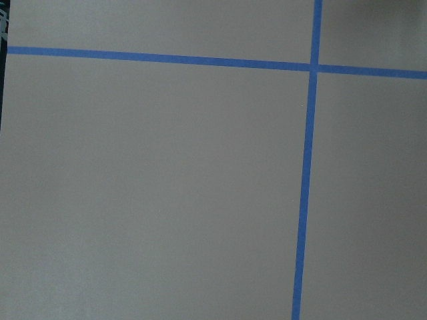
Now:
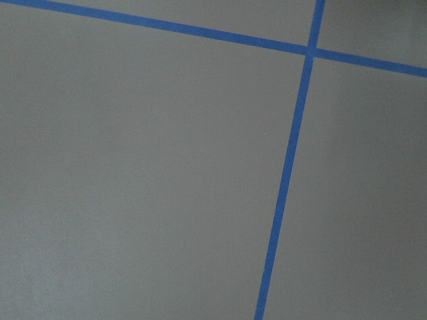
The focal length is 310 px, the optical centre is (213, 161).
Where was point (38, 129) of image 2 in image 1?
[79, 161]
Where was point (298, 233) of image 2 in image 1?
[323, 232]
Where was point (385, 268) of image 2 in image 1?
[409, 257]
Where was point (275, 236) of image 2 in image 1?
[302, 237]
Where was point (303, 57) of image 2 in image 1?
[308, 73]
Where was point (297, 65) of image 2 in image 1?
[303, 80]
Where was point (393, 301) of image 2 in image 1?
[421, 288]
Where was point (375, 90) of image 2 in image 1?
[377, 95]
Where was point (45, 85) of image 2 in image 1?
[82, 121]
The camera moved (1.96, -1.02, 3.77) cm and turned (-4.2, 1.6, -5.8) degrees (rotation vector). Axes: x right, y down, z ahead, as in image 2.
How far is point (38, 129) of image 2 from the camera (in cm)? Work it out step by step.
In image 1: (79, 161)
Lens distortion: small
Without the rotation = (79, 161) rotated by (4.2, -1.6, 5.8) degrees = (70, 124)
Shift in x = 70 − 38 = 32 px
Pixels from centre = 70 − 213 = -143 px
Depth = (focal length × move right − pixels from centre × move ahead) ÷ shift = (310 × 1.96 − (-143) × 3.77) ÷ 32 = (607.6 − (-539.11)) ÷ 32 = 1146.71 ÷ 32 = 35.8 cm
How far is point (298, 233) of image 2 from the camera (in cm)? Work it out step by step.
In image 1: (323, 232)
Lens distortion: small
Without the rotation = (323, 232) rotated by (4.2, -1.6, 5.8) degrees = (305, 218)
Shift in y = 218 − 233 = -15 px
Pixels from centre = 218 − 161 = 57 px
Depth = (focal length × move down − pixels from centre × move ahead) ÷ shift = (310 × (-1.02) − 57 × 3.77) ÷ (-15) = (-316.2 − 214.89) ÷ (-15) = -531.09 ÷ (-15) = 35.4 cm
